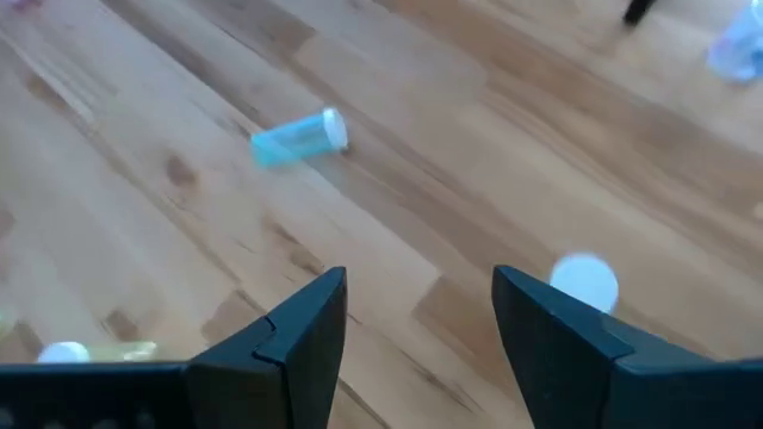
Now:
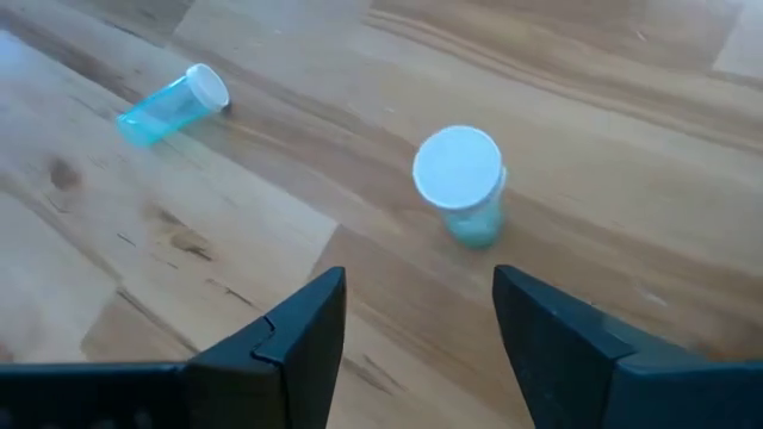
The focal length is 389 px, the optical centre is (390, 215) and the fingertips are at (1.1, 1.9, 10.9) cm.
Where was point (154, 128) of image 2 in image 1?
[279, 153]
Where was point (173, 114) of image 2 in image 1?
[301, 146]
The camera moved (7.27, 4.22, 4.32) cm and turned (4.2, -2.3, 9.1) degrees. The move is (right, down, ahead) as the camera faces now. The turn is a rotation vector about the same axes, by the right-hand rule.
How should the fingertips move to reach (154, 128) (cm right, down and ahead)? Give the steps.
In image 1: (279, 153)
Lens distortion: small
With the camera's turn undone = (279, 153) rotated by (-4.2, 2.3, -9.1) degrees = (290, 199)
Shift in x = 290 − 154 = 136 px
Pixels from centre = 290 − 390 = -100 px
Depth = (focal length × move right − pixels from centre × move ahead) ÷ shift = (389 × 7.27 − (-100) × 4.32) ÷ 136 = (2828.03 − (-432)) ÷ 136 = 3260.03 ÷ 136 = 24.0 cm
Right of the camera ≈ -14.8 cm
Down from the camera ≈ -5.5 cm
From the fingertips = (right, down, depth) − fingertips = (-14.8, -5.5, 24.0) − (1.1, 1.9, 10.9) = (-15.9, -7.4, 13.1) cm
If I closed now, would that point be between the fingertips? no
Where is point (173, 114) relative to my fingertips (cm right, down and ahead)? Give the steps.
In image 1: (301, 146)
Lens distortion: small
With the camera's turn undone = (301, 146) rotated by (-4.2, 2.3, -9.1) degrees = (311, 189)
Shift in x = 311 − 173 = 138 px
Pixels from centre = 311 − 390 = -79 px
Depth = (focal length × move right − pixels from centre × move ahead) ÷ shift = (389 × 7.27 − (-79) × 4.32) ÷ 138 = (2828.03 − (-341.28)) ÷ 138 = 3169.31 ÷ 138 = 23.0 cm
Right of the camera ≈ -13.0 cm
Down from the camera ≈ -6.0 cm
From the fingertips = (right, down, depth) − fingertips = (-13.0, -6.0, 23.0) − (1.1, 1.9, 10.9) = (-14.1, -7.9, 12.1) cm
If I closed now, would that point be between the fingertips? no
